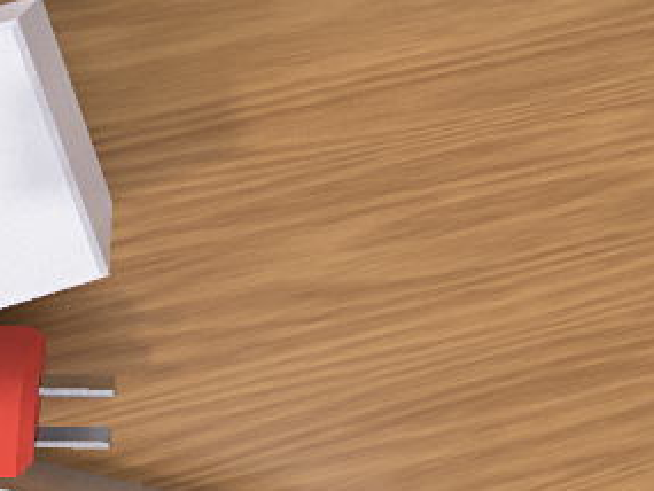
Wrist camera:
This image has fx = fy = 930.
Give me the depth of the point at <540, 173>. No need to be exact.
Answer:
24 cm
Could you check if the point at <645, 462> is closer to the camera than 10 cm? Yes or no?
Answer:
no
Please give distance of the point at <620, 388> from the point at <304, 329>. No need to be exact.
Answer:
9 cm
